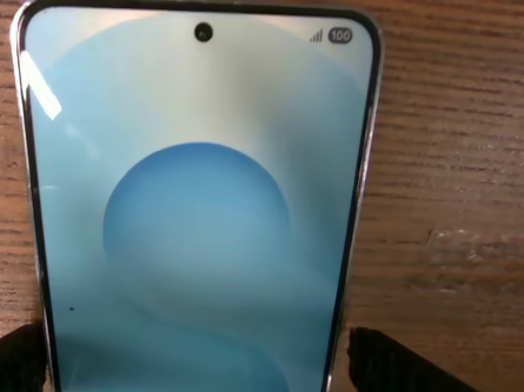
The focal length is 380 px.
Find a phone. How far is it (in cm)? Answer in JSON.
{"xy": [198, 101], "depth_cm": 8.1}
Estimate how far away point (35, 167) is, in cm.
8.3
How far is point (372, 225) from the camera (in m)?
0.096
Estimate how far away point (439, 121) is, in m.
0.090
